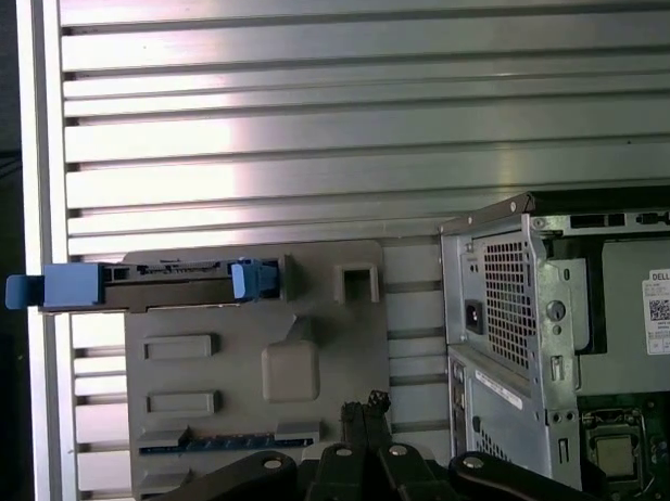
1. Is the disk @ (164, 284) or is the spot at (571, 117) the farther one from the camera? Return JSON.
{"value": "spot at (571, 117)"}
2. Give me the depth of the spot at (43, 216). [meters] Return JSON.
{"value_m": 0.366}
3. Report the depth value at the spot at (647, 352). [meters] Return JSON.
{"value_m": 0.211}
